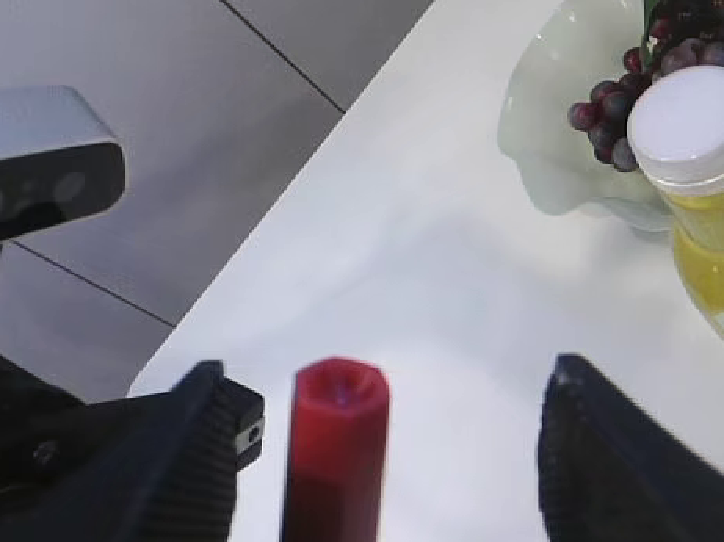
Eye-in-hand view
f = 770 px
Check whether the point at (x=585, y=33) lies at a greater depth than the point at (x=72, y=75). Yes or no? No
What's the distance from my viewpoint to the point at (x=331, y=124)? 1182 mm
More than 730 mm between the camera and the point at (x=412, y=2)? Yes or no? Yes
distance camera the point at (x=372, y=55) 1156 mm
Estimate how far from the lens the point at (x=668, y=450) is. 89 mm
